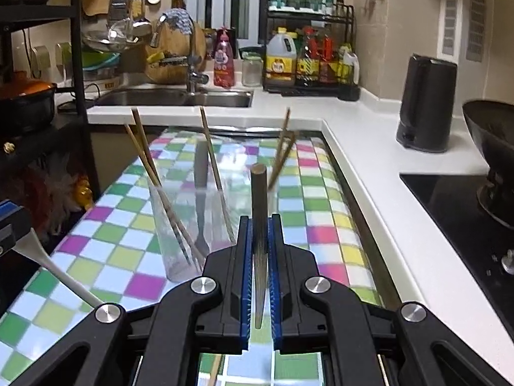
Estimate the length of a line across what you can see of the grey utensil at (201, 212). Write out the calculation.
Actual span ≈ 14.1 cm
Edge pixels: (201, 140), (201, 253)
Span in the image = 253 − 140 = 113 px
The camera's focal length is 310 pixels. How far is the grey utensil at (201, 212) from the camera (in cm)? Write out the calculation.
Distance from the camera = focal length × actual span ÷ span in the image = 310 × 14.1 ÷ 113 = 38.7 cm
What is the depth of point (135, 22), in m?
1.345
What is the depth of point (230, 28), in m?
1.402
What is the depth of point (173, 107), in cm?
104.6
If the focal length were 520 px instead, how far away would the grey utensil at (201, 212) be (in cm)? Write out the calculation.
Distance from the camera = focal length × actual span ÷ span in the image = 520 × 14.1 ÷ 113 = 64.9 cm
